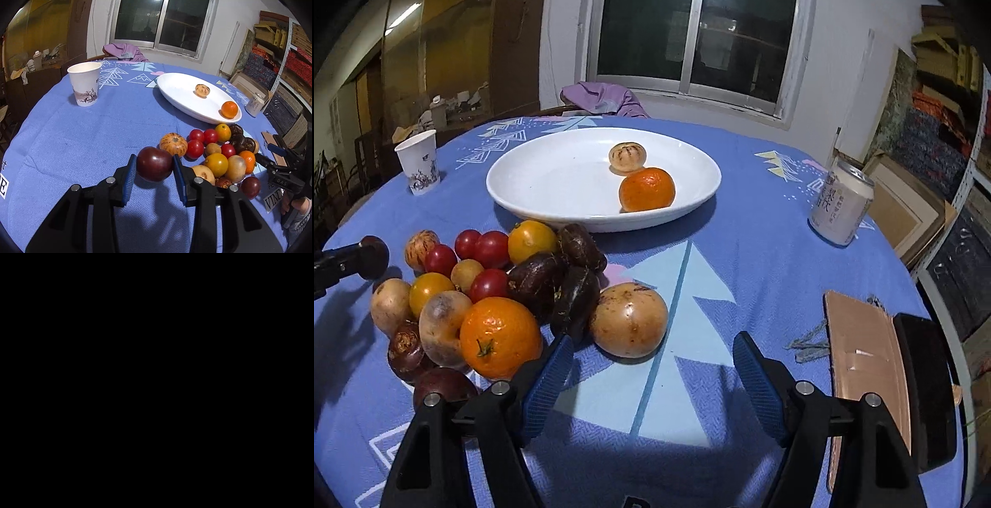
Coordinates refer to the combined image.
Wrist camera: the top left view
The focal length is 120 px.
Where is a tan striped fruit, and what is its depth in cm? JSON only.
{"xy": [202, 90], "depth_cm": 31.6}
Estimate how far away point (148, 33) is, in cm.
106.8
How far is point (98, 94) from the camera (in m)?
0.264
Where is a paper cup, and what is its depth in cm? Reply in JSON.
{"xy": [84, 83], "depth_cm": 18.6}
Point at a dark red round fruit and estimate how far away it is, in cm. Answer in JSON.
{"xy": [154, 164], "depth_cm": 10.4}
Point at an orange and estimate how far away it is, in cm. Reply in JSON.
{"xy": [229, 109], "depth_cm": 25.4}
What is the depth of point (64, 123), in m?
0.175
